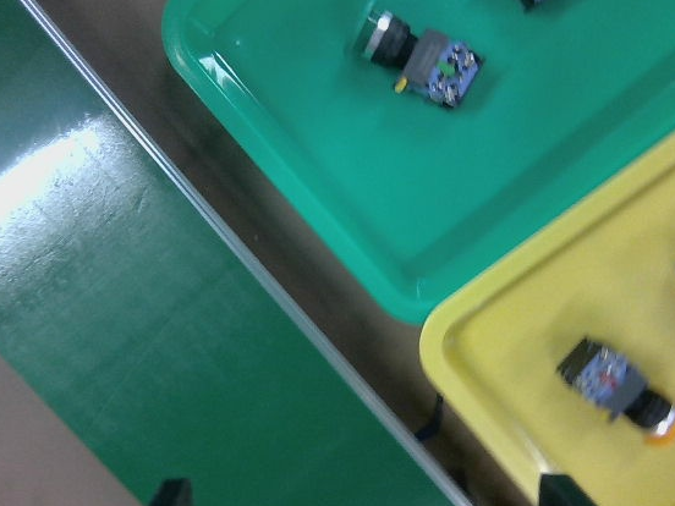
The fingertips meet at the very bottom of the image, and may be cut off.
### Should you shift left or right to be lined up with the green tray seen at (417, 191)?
right

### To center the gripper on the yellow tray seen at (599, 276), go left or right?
right

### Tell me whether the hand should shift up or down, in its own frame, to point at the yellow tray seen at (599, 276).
up

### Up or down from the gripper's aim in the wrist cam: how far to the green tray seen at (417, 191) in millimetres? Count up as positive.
+99

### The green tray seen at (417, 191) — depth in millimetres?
370

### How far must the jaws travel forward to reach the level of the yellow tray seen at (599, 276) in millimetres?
216

